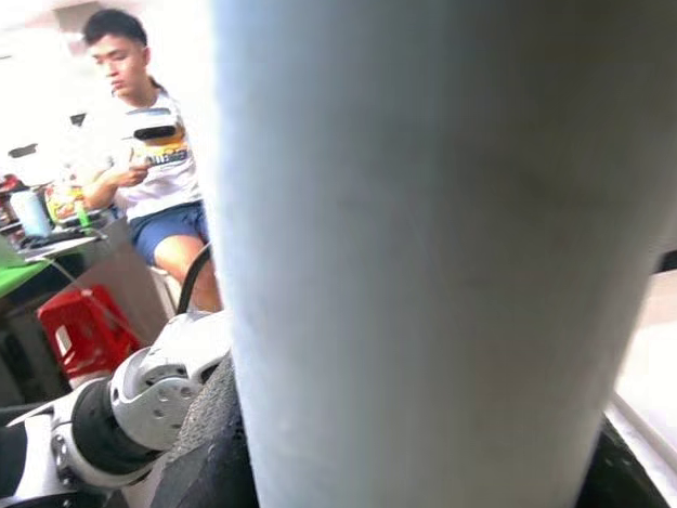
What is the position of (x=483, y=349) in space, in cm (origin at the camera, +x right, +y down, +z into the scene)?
(1.7, 1.1, 5.0)

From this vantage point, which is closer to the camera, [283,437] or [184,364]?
[283,437]

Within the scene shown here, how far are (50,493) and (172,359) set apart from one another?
0.11 metres

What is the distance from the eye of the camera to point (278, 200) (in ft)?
0.16

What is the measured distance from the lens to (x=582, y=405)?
5.8cm

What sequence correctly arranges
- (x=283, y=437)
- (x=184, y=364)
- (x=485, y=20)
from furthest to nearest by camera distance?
1. (x=184, y=364)
2. (x=283, y=437)
3. (x=485, y=20)

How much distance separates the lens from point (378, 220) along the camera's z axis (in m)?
0.05

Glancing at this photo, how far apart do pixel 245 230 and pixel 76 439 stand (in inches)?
10.54

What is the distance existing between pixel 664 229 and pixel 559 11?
0.03 m

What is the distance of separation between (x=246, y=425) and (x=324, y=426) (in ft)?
0.05

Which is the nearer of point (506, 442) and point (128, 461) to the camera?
point (506, 442)

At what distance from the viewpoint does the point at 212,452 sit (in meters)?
0.07

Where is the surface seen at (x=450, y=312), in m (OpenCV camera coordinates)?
(0.013, 0.007, 0.049)

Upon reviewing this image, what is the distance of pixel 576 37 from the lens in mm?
40

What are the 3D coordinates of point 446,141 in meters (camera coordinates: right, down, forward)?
(0.011, -0.011, 0.043)

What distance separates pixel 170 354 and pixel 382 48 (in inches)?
9.06

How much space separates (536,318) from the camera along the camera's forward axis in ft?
0.16

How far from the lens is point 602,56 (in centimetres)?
4.0

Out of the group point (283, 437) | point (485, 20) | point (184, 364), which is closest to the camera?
point (485, 20)

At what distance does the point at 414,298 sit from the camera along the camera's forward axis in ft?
0.16

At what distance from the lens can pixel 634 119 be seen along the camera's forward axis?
0.141 ft

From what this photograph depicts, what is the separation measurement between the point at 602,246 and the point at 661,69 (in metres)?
0.02

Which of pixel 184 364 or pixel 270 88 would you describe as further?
pixel 184 364
